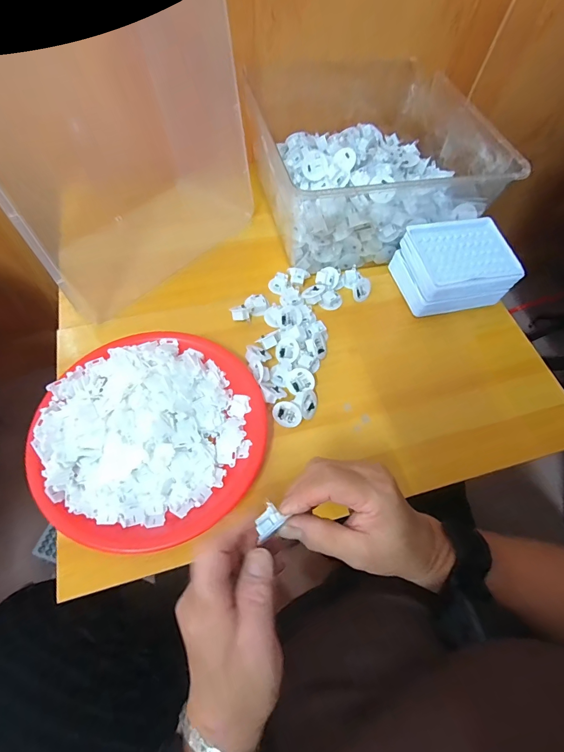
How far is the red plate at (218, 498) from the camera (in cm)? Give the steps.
Endpoints: (25, 443), (267, 443)
Physical size ≈ 25.0 cm
Size in the image = 267 − 25 = 242 px
Focal length ≈ 360 px
Distance = focal length × physical size / size in the image = 360 × 25.0 / 242 = 37.2 cm
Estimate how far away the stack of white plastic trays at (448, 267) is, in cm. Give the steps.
Endpoints: (388, 269), (523, 269)
Physical size ≈ 18.4 cm
Size in the image = 523 − 388 = 135 px
Distance = focal length × physical size / size in the image = 360 × 18.4 / 135 = 49.1 cm
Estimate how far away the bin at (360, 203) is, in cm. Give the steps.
Endpoints: (259, 166), (530, 166)
Physical size ≈ 39.6 cm
Size in the image = 530 − 259 = 271 px
Distance = focal length × physical size / size in the image = 360 × 39.6 / 271 = 52.6 cm
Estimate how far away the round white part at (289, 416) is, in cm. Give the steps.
Endpoints: (272, 415), (302, 415)
Physical size ≈ 3.3 cm
Size in the image = 302 − 272 = 30 px
Distance = focal length × physical size / size in the image = 360 × 3.3 / 30 = 39.6 cm
